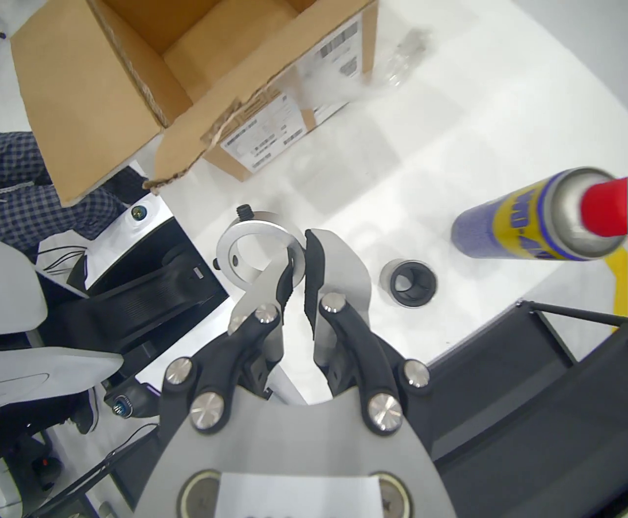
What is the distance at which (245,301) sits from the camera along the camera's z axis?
0.311 ft

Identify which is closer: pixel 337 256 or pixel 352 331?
pixel 352 331

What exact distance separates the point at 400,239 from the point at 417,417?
27.9 centimetres

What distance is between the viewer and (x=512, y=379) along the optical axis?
2.381 feet

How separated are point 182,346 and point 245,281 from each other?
2.054ft

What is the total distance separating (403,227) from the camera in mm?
313

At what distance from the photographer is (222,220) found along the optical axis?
36.9 centimetres

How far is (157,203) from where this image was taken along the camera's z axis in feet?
2.195

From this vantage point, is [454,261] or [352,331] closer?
[352,331]

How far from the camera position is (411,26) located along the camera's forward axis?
0.311 meters

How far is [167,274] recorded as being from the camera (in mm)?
737

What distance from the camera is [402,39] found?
314 mm

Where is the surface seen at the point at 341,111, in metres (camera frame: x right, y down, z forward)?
(0.053, -0.203, 0.332)

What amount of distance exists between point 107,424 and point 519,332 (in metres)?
1.893

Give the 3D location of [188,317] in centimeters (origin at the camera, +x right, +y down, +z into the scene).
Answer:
(-36.4, 20.5, 73.0)

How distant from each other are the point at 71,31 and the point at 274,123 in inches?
9.85
